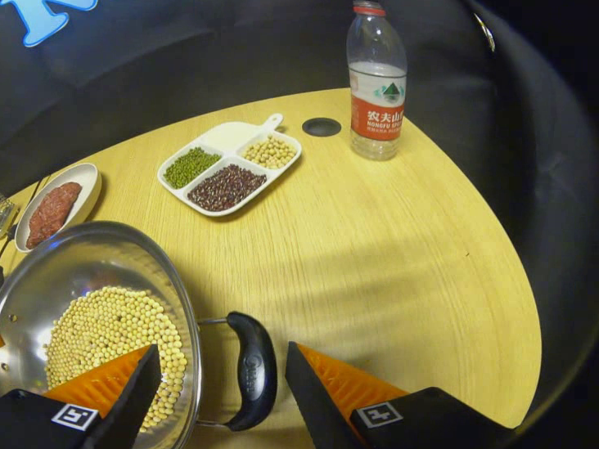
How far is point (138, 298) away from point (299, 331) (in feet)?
0.486

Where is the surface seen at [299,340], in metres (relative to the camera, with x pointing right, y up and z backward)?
(0.004, -0.099, -0.183)

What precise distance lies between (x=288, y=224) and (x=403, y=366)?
7.07 inches

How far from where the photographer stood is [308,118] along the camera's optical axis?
0.396 m

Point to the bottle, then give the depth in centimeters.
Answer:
(376,80), 21.3 centimeters

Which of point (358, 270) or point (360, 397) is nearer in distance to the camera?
point (360, 397)

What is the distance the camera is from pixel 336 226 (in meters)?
0.250

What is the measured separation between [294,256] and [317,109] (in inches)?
12.58

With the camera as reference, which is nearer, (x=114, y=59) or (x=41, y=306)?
(x=41, y=306)

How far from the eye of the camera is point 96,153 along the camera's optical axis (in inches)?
17.52

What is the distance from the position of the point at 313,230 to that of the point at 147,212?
0.210 metres

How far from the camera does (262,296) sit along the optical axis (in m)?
0.209

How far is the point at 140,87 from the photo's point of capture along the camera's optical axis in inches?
14.57

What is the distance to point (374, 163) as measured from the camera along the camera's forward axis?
0.305 meters

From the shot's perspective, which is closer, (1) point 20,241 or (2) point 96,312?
(2) point 96,312

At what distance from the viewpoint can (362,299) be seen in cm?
20.1

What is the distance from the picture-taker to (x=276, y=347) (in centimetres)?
18.0

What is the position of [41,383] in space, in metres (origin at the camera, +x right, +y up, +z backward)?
(-0.252, -0.193, -0.120)
